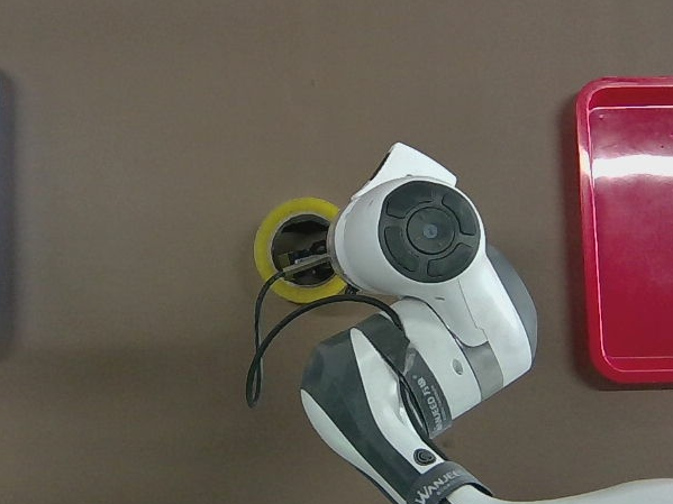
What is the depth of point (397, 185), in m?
0.525
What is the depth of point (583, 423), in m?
0.840
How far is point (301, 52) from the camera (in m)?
0.882
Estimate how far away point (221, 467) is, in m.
0.836
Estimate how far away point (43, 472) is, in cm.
83.4
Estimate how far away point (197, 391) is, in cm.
84.0
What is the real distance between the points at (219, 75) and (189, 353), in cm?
31.6
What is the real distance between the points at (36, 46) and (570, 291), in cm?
66.4
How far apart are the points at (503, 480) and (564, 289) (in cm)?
22.0
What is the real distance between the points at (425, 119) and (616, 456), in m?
0.425
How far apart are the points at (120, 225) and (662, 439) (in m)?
0.639
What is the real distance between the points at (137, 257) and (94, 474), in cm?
24.0
